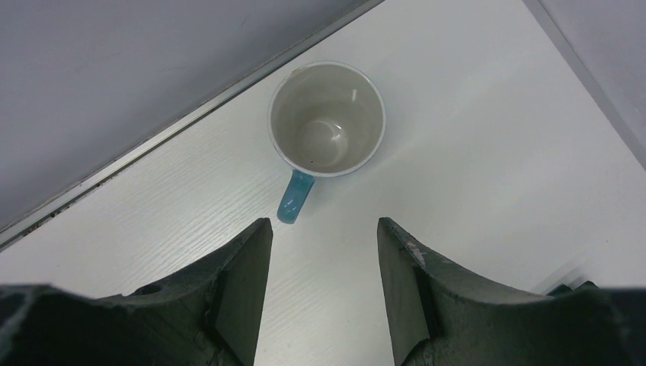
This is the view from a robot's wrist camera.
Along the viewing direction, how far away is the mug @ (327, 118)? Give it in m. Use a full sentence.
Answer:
Measured from the camera, the mug @ (327, 118) is 0.326 m away.
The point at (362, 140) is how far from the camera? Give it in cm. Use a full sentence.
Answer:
Along the camera's viewing axis, the point at (362, 140) is 27.0 cm out.
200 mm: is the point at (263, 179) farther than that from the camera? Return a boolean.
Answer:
True
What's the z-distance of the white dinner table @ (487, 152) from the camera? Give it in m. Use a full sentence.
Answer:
In camera coordinates, the white dinner table @ (487, 152) has a depth of 0.338 m.
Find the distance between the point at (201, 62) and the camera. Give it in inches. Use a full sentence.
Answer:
The estimated depth of the point at (201, 62) from the camera is 11.8 in.
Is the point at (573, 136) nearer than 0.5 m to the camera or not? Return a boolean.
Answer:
True
